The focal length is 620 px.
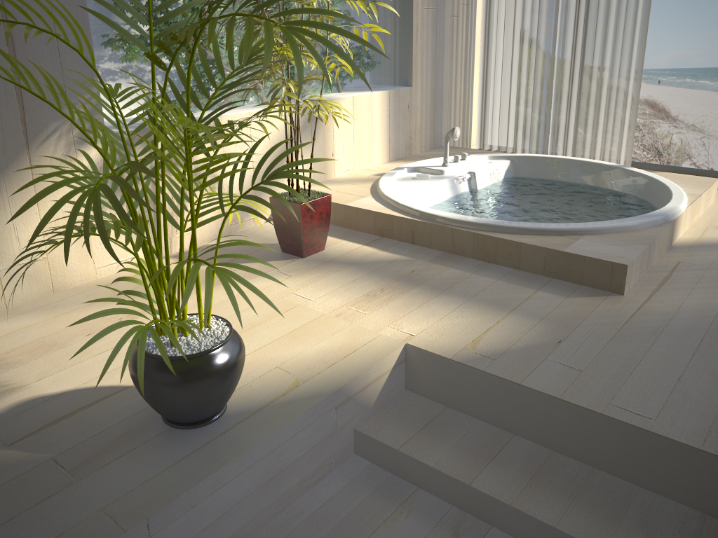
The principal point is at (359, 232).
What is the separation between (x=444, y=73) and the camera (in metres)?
4.44

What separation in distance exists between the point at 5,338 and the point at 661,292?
94.0 inches

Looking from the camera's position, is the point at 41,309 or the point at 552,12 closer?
the point at 41,309

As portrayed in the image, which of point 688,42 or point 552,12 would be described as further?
point 688,42

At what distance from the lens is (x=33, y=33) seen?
226 centimetres

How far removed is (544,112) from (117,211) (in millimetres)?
3928

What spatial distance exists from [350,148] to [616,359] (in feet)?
7.33

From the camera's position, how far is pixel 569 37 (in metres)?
4.27

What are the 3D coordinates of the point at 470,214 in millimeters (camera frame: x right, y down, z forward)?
(598, -91, 3316)

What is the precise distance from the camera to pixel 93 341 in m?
1.28

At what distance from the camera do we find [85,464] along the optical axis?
151 cm

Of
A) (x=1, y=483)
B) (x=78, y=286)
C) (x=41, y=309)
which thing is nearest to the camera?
(x=1, y=483)

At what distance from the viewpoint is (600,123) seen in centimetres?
428

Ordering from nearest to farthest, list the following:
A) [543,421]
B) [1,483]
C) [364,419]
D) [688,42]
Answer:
[1,483] < [543,421] < [364,419] < [688,42]

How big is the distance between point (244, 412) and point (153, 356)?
316 millimetres

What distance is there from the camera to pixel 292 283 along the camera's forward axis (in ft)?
8.31

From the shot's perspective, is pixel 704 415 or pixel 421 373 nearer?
pixel 704 415

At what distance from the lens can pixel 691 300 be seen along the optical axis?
2307 mm

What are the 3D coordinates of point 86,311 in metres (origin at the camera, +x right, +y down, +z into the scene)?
(-1.02, 0.30, 2.32)

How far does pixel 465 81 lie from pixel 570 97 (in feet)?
2.56

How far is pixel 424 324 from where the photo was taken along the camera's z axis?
7.10ft

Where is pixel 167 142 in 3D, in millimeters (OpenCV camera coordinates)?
(-413, -193, 1341)

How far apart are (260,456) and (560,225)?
167 cm
